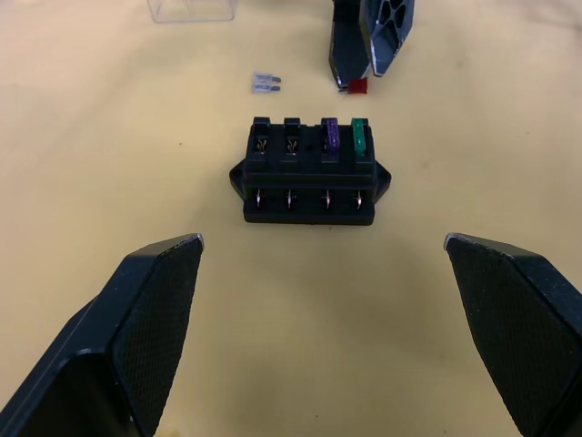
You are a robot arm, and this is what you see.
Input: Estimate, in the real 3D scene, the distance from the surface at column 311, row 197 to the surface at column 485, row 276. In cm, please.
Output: around 9.8 cm
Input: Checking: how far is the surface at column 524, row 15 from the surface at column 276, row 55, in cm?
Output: around 20.1 cm
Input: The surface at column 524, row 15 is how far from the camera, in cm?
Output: around 28.5 cm
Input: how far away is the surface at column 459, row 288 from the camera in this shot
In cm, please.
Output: around 9.7 cm
